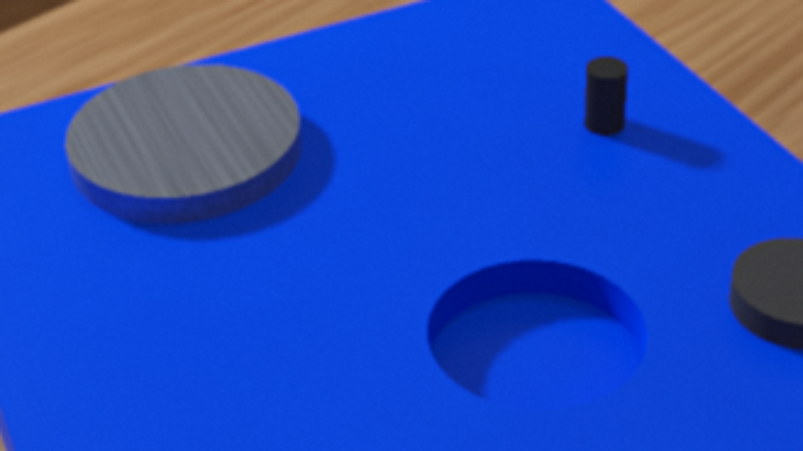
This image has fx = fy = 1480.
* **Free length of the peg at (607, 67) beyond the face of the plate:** 1.5cm
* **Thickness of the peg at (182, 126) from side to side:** 5.0cm
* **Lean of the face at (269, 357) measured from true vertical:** 90 degrees
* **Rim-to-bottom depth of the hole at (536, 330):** 0.9cm
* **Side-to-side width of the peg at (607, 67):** 0.9cm
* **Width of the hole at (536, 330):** 4.0cm
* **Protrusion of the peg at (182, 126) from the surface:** 0.7cm
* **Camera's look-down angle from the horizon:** 38 degrees
